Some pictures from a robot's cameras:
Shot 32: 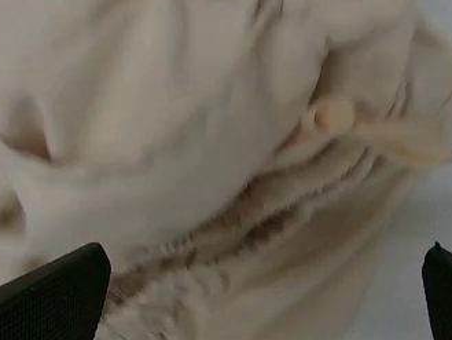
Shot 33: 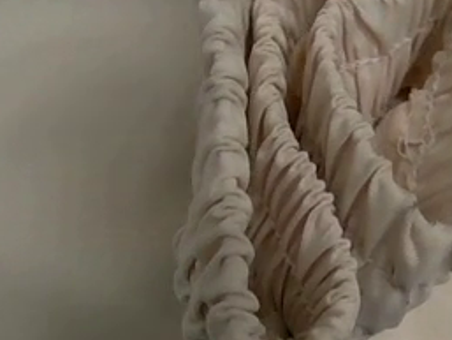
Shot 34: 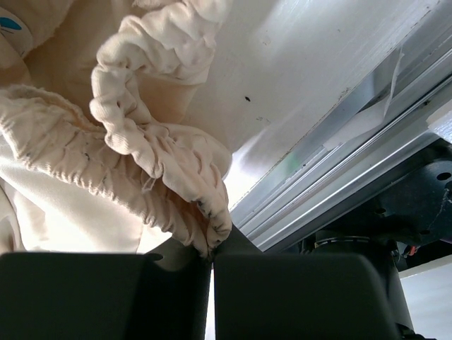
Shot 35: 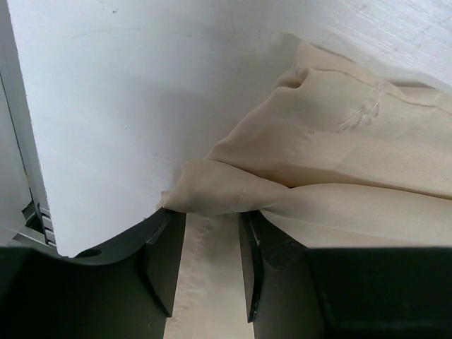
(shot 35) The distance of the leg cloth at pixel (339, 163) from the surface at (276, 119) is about 3.2cm.
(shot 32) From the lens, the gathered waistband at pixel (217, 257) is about 27.1cm away.
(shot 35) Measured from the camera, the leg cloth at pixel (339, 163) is 11.2cm away.
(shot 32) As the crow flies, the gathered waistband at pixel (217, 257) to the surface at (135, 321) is 5.6cm.
